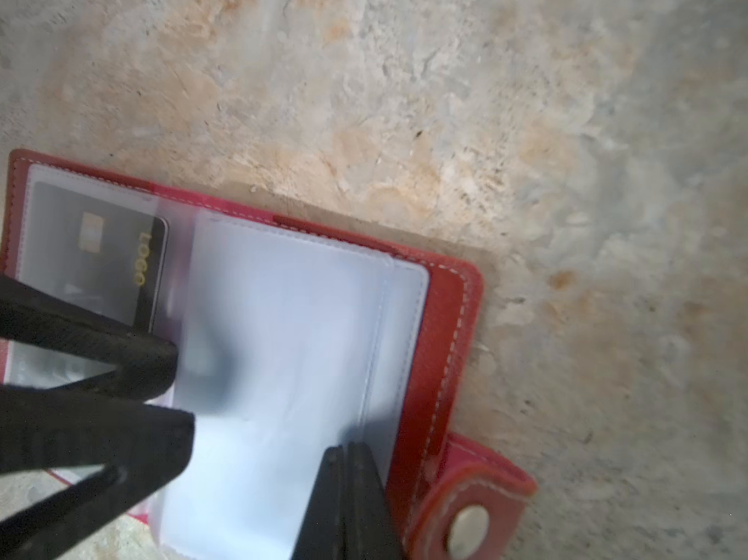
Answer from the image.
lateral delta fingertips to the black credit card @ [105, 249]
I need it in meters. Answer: Left: 0.079 meters.
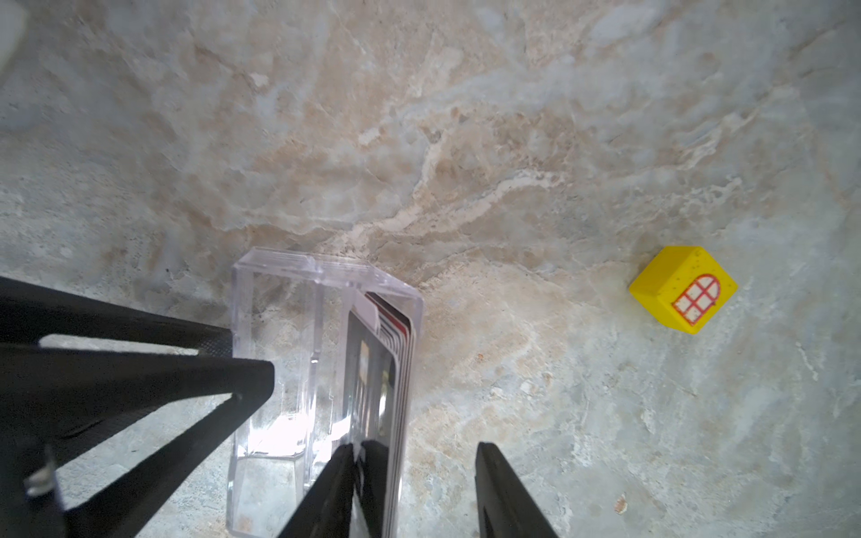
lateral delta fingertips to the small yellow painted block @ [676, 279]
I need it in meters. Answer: Right: 0.124 meters.
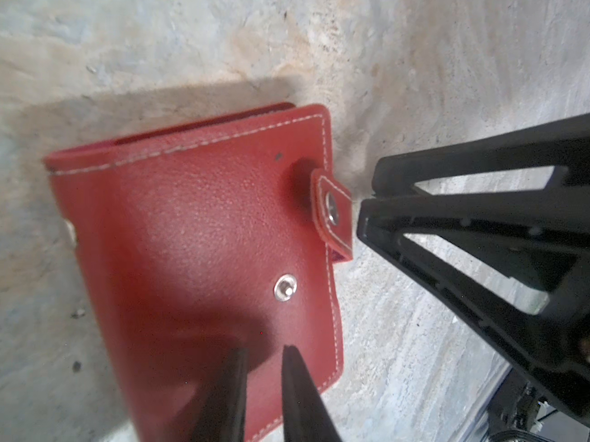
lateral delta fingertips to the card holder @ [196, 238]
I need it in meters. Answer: Left: 0.019 meters.
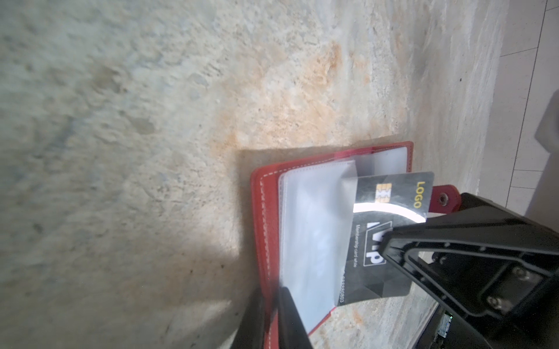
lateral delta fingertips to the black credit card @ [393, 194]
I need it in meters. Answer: Right: 0.075 meters.
